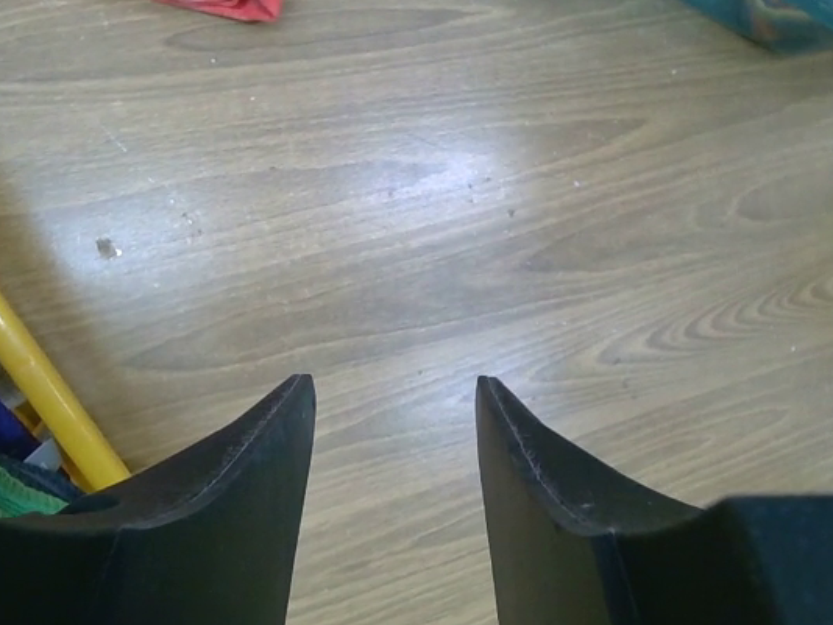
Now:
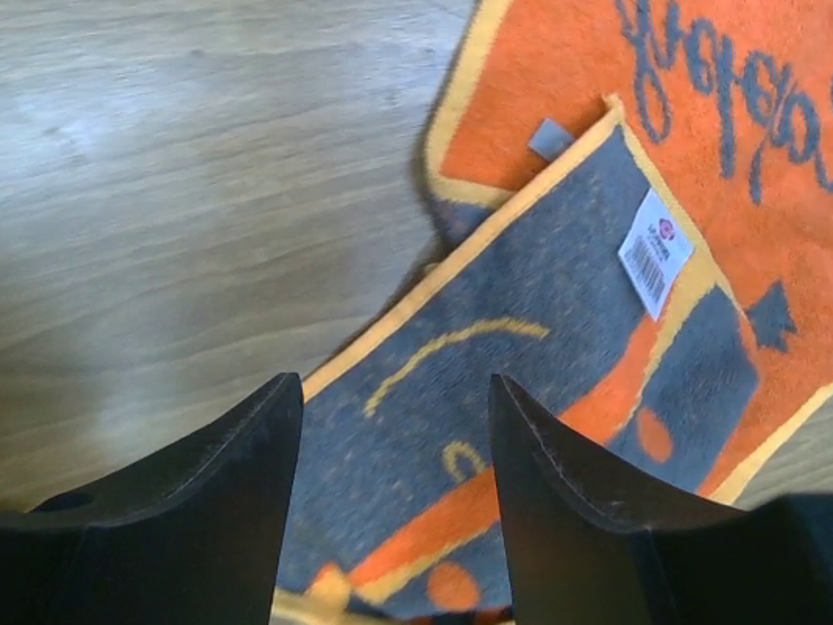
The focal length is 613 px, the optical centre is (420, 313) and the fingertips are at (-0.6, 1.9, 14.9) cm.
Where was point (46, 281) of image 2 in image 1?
[170, 307]
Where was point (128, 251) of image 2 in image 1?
[223, 289]
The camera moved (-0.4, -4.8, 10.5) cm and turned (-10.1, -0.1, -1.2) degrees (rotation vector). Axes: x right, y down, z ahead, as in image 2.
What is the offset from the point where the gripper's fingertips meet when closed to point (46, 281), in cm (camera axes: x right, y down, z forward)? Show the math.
Same point in image 1: (170, 307)
Lens distortion: small
Corrected for the turn = (170, 307) rotated by (10.1, 0.1, 1.2) degrees = (168, 192)
Shift in x = 168 − 46 = 122 px
Pixels from centre = 168 − 420 = -252 px
Depth = (focal length × move right − pixels from centre × move ahead) / shift = (613 × (-0.4) − (-252) × 10.5) / 122 = (-245.2 − (-2646)) / 122 = 2400.8 / 122 = 19.7 cm
Right of the camera ≈ -12.2 cm
Down from the camera ≈ -1.0 cm
Offset = (right, down, depth) − fingertips = (-12.2, -1.0, 19.7) − (-0.6, 1.9, 14.9) = (-11.6, -2.9, 4.8) cm
Between the fingers? no
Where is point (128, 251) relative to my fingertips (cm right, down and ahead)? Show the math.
Same point in image 1: (223, 289)
Lens distortion: small
Corrected for the turn = (223, 289) rotated by (10.1, 0.1, 1.2) degrees = (221, 175)
Shift in x = 221 − 128 = 93 px
Pixels from centre = 221 − 420 = -199 px
Depth = (focal length × move right − pixels from centre × move ahead) / shift = (613 × (-0.4) − (-199) × 10.5) / 93 = (-245.2 − (-2089.5)) / 93 = 1844.3 / 93 = 19.8 cm
Right of the camera = (x − centre x) × depth / focal length = (128 − 420) × 19.8 / 613 = -9.4 cm
Down from the camera = (y − centre y) × depth / focal length = (251 − 313) × 19.8 / 613 = -2.0 cm
Offset = (right, down, depth) − fingertips = (-9.4, -2.0, 19.8) − (-0.6, 1.9, 14.9) = (-8.8, -3.9, 4.9) cm
Between the fingers? no
